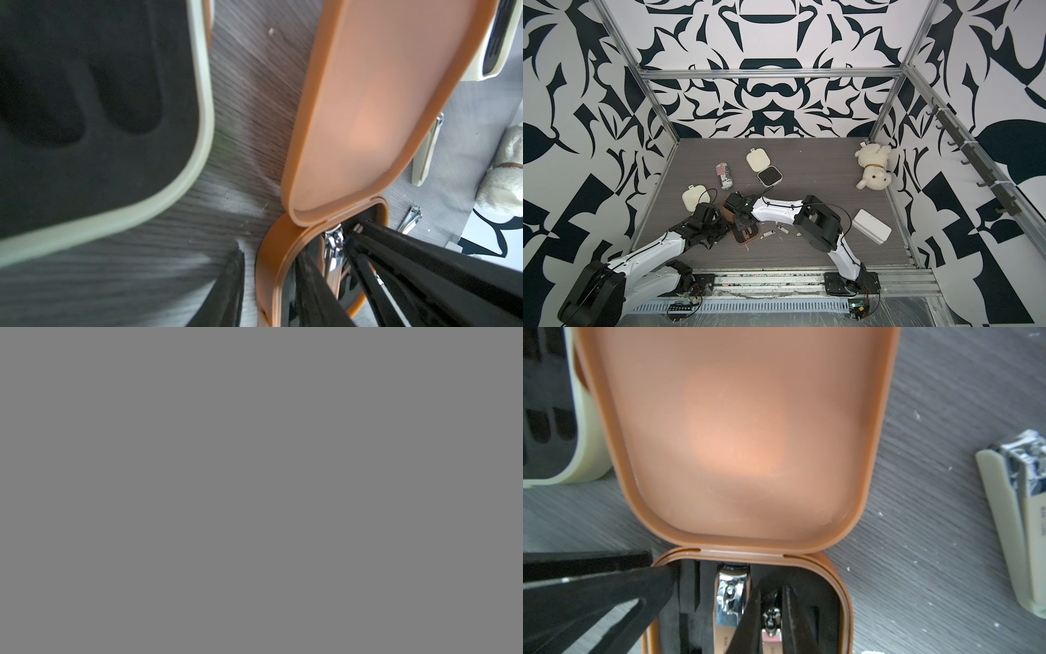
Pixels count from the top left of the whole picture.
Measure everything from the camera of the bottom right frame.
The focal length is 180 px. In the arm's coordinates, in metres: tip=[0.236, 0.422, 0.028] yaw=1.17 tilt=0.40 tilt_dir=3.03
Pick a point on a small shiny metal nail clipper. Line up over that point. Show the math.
Small shiny metal nail clipper: pixel (770, 620)
Going straight down, the gripper lands at: (779, 595)
Gap right in the picture ≈ -0.004 m
Gap up in the picture ≈ -0.007 m
Picture right, in the arm's axes = (cos(yaw), sin(yaw)) = (cos(1.17), sin(1.17)) = (0.390, 0.921)
Picture up, in the arm's axes = (-sin(yaw), cos(yaw)) = (-0.921, 0.390)
Move = gap right × picture right + gap up × picture up = -0.004 × (0.390, 0.921) + (-0.007) × (-0.921, 0.390) = (0.005, -0.006) m
New position = tip + move = (0.236, 0.422) + (0.005, -0.006) = (0.241, 0.416) m
Distance to move = √(0.005² + (-0.006)²) = 0.008 m
Lined up to begin with (within 0.02 m)? 0.008 < 0.02, so yes
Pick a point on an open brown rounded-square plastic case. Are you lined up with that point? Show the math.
Open brown rounded-square plastic case: pixel (738, 439)
Going straight down, the gripper lands at: (779, 595)
Gap right in the picture ≈ -0.015 m
Gap up in the picture ≈ 0.072 m
Picture right, in the arm's axes = (cos(yaw), sin(yaw)) = (cos(1.17), sin(1.17)) = (0.390, 0.921)
Picture up, in the arm's axes = (-sin(yaw), cos(yaw)) = (-0.921, 0.390)
Move = gap right × picture right + gap up × picture up = -0.015 × (0.390, 0.921) + 0.072 × (-0.921, 0.390) = (-0.072, 0.014) m
New position = tip + move = (0.236, 0.422) + (-0.072, 0.014) = (0.164, 0.436) m
Distance to move = √((-0.072)² + 0.014²) = 0.073 m
Lined up (within 0.02 m)? 0.073 ≥ 0.02, so no
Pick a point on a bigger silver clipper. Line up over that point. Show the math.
Bigger silver clipper: pixel (732, 595)
Going straight down, the gripper lands at: (779, 595)
Gap right in the picture ≈ -0.022 m
Gap up in the picture ≈ 0.004 m
Picture right, in the arm's axes = (cos(yaw), sin(yaw)) = (cos(1.17), sin(1.17)) = (0.390, 0.921)
Picture up, in the arm's axes = (-sin(yaw), cos(yaw)) = (-0.921, 0.390)
Move = gap right × picture right + gap up × picture up = -0.022 × (0.390, 0.921) + 0.004 × (-0.921, 0.390) = (-0.012, -0.019) m
New position = tip + move = (0.236, 0.422) + (-0.012, -0.019) = (0.224, 0.403) m
Distance to move = √((-0.012)² + (-0.019)²) = 0.022 m
Lined up to begin with (within 0.02 m)? 0.022 ≥ 0.02, so no
